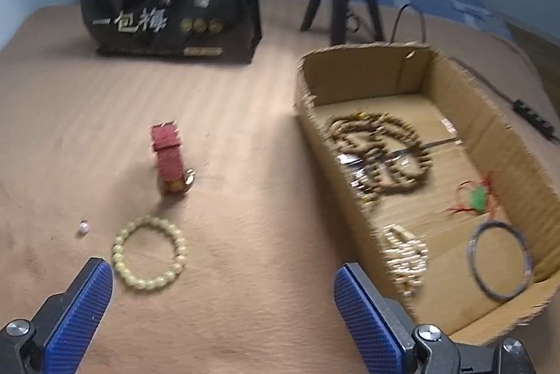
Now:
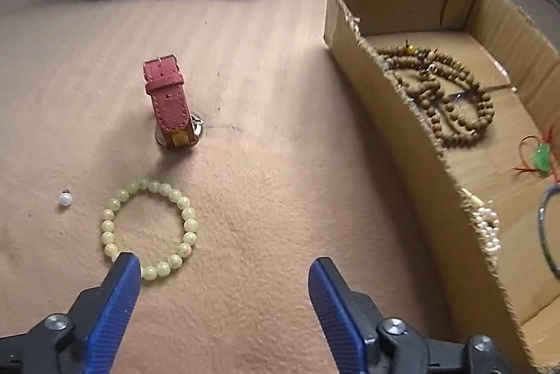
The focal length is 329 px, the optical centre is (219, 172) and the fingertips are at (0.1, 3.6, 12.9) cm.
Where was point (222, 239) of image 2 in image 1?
[205, 261]
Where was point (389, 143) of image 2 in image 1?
[336, 192]
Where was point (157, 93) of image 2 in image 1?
[160, 151]
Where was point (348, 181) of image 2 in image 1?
[302, 221]
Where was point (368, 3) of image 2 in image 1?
[330, 77]
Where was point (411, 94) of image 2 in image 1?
[358, 153]
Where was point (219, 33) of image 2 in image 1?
[210, 100]
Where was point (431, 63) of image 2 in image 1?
[380, 125]
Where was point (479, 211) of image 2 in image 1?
[409, 243]
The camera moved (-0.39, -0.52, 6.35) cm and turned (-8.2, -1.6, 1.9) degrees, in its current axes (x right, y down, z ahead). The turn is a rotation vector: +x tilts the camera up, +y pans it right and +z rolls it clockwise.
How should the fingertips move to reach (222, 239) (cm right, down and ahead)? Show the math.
Match in image 1: (205, 261)
Lens distortion: too large to triangulate
Depth by eye ≈ 17.6 cm
Right of the camera = (x − centre x) × depth ÷ focal length = (222 − 219) × 17.6 ÷ 329 = 0.2 cm
Down from the camera = (y − centre y) × depth ÷ focal length = (239 − 172) × 17.6 ÷ 329 = 3.6 cm
Offset = (right, down, depth) − fingertips = (0.2, 3.6, 17.6) − (0.1, 3.6, 12.9) = (0.1, 0.0, 4.7) cm
Between the fingers? no
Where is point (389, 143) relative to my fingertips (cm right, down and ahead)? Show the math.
Match in image 1: (336, 192)
Lens distortion: too large to triangulate
Depth by eye ≈ 17.1 cm
Right of the camera ≈ 9.8 cm
Down from the camera ≈ -1.7 cm
Offset = (right, down, depth) − fingertips = (9.8, -1.7, 17.1) − (0.1, 3.6, 12.9) = (9.7, -5.3, 4.2) cm
Between the fingers? no
